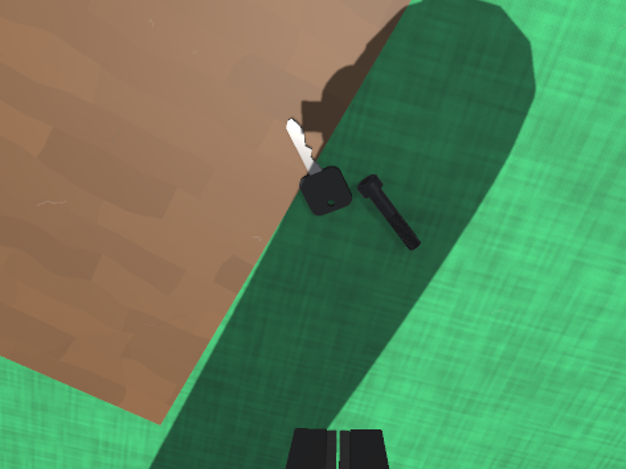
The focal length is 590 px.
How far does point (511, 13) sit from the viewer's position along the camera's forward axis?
26.1cm

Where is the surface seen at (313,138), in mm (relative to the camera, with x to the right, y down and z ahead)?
(0, -49, 300)

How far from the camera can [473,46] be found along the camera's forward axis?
0.886ft

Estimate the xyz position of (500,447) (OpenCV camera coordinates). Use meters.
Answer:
(0.125, 0.142, 0.386)

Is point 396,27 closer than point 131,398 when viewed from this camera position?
Yes

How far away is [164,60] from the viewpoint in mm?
290

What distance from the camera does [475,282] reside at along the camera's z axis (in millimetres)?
329

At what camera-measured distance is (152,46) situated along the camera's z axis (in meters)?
0.288

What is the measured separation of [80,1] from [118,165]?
0.081 metres

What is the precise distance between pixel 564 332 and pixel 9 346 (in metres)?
0.344

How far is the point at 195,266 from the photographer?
1.131ft

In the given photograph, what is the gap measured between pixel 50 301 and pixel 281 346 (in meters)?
0.142

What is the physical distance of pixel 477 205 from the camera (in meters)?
0.307

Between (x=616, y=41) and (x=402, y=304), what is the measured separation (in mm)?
174

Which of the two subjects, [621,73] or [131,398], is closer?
[621,73]

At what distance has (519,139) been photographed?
0.944ft

